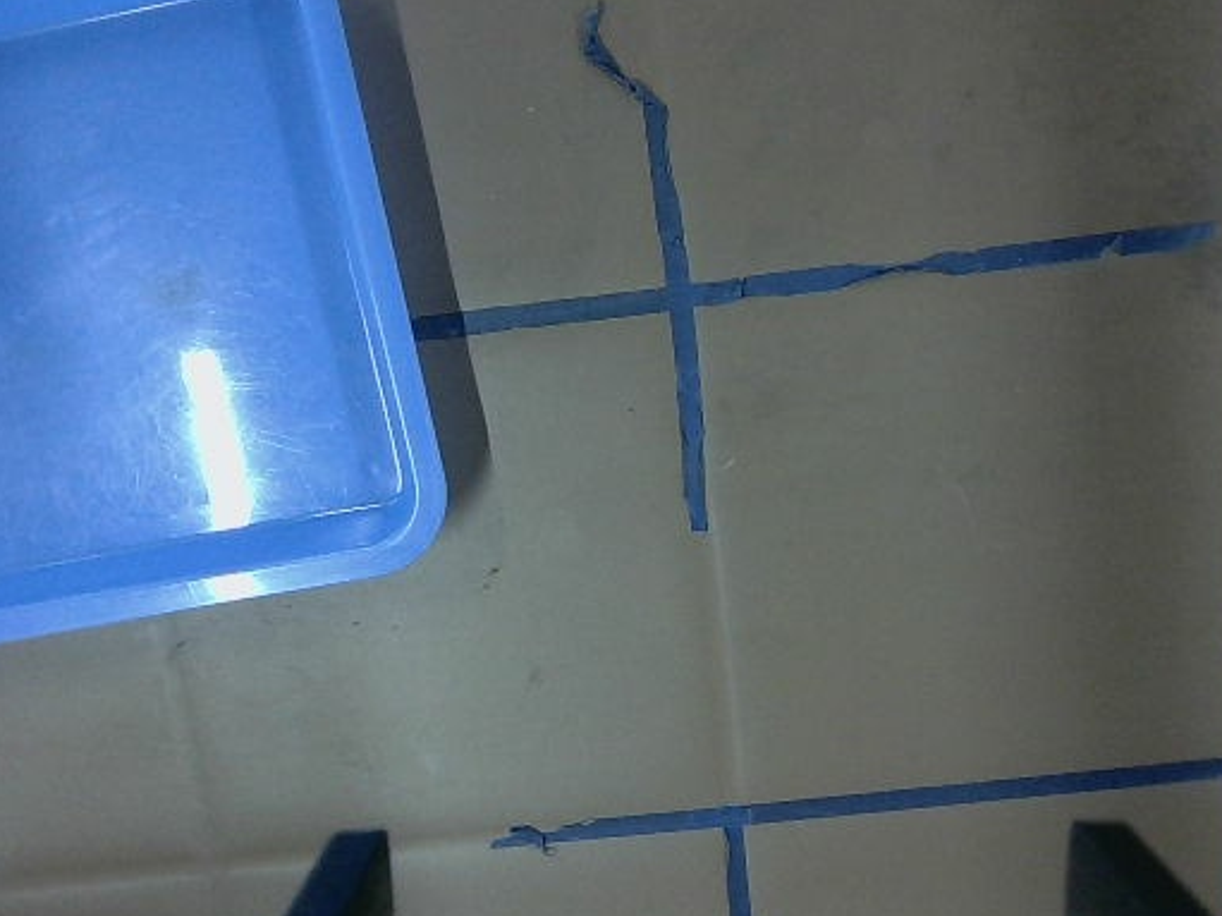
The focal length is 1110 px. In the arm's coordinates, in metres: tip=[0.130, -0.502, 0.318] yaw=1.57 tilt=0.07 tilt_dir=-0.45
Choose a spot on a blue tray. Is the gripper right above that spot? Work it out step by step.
Blue tray: pixel (149, 402)
Where the gripper would land: (693, 471)
Error right in the picture ≈ -0.234 m
Error up in the picture ≈ 0.033 m
Picture right, in the arm's axes = (cos(yaw), sin(yaw)) = (cos(1.57), sin(1.57)) = (0.001, 1.000)
Picture up, in the arm's axes = (-sin(yaw), cos(yaw)) = (-1.000, 0.001)
Move = error right × picture right + error up × picture up = -0.234 × (0.001, 1.000) + 0.033 × (-1.000, 0.001) = (-0.033, -0.234) m
Target = tip + move = (0.130, -0.502) + (-0.033, -0.234) = (0.097, -0.736) m
Distance to move = √((-0.033)² + (-0.234)²) = 0.236 m
Lined up (within 0.02 m)? 0.236 ≥ 0.02, so no
